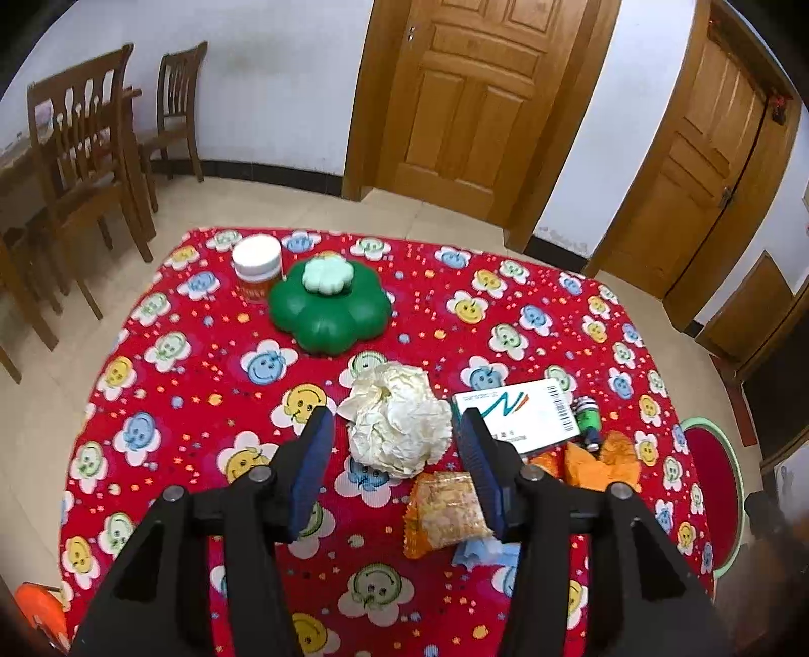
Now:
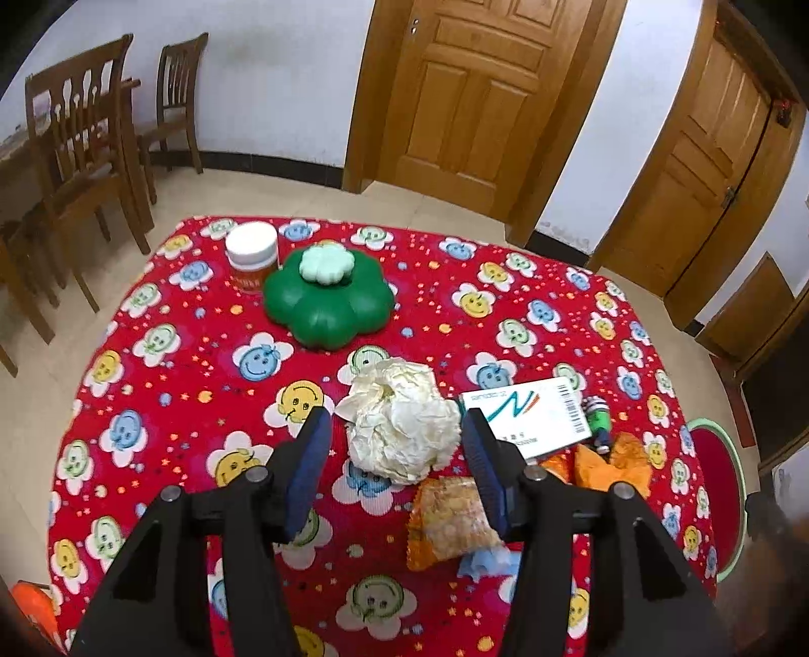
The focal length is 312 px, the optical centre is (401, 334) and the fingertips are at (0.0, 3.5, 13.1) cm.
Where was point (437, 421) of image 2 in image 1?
[429, 419]
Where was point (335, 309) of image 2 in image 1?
[336, 317]
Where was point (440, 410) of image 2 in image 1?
[432, 409]
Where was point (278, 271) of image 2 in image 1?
[282, 281]
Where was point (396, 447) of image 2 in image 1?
[392, 443]
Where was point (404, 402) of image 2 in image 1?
[400, 401]
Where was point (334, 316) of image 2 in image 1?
[335, 323]
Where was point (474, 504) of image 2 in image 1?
[466, 496]
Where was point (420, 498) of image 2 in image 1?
[416, 491]
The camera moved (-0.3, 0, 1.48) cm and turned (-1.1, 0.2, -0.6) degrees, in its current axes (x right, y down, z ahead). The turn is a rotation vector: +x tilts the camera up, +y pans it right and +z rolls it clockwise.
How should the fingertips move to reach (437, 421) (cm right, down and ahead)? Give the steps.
Match in image 1: (429, 419)
Lens distortion: small
With the camera's turn undone = (429, 419) rotated by (1.1, -0.2, 0.6) degrees = (427, 413)
Parallax in x = 427 - 437 = -10 px
Pixels from centre = 427 - 401 = 26 px
Depth = (focal length * move right - pixels from centre * move ahead) / parallax = (312 * (-0.3) - 26 * 1.48) / (-10) = (-93.6 - 38.48) / (-10) = -132.08 / (-10) = 13.2 cm
Right of the camera = (x - centre x) * depth / focal length = (437 - 401) * 13.2 / 312 = 1.5 cm
Down from the camera = (y - centre y) * depth / focal length = (421 - 334) * 13.2 / 312 = 3.7 cm
From the fingertips = (right, down, depth) - fingertips = (1.5, 3.7, 13.2) - (0.0, 3.5, 13.1) = (1.5, 0.2, 0.1) cm
Would closing now pinch that exact spot? yes
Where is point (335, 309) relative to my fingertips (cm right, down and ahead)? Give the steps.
Match in image 1: (336, 317)
Lens distortion: small
With the camera's turn undone = (336, 317) rotated by (1.1, -0.2, 0.6) degrees = (335, 310)
Parallax in y = 310 - 309 = 1 px, too small to triangulate
Depth ≈ 20.0 cm
Right of the camera = (x - centre x) * depth / focal length = (335 - 401) * 20.0 / 312 = -4.2 cm
Down from the camera = (y - centre y) * depth / focal length = (309 - 334) * 20.0 / 312 = -1.6 cm
From the fingertips = (right, down, depth) - fingertips = (-4.2, -1.6, 20.0) - (0.0, 3.5, 13.1) = (-4.2, -5.1, 6.9) cm
Would closing now pinch that exact spot? no
